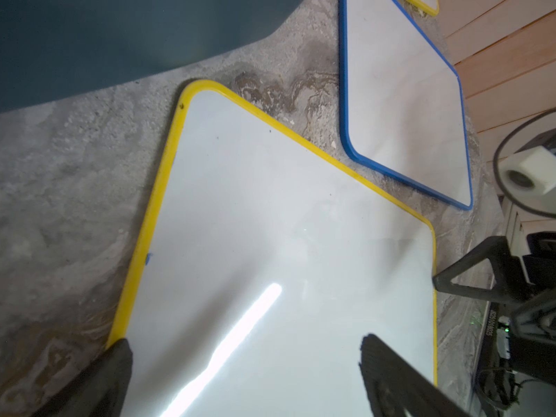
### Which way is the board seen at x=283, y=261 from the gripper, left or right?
right

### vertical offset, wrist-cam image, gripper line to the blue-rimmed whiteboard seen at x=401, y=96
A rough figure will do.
3 inches up

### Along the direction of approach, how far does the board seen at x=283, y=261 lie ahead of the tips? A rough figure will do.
2 inches

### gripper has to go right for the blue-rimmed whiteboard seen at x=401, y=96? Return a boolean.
true

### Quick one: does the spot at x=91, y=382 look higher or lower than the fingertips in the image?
lower

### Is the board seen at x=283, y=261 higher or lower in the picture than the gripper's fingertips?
higher

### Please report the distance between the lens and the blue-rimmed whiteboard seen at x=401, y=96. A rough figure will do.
10 inches

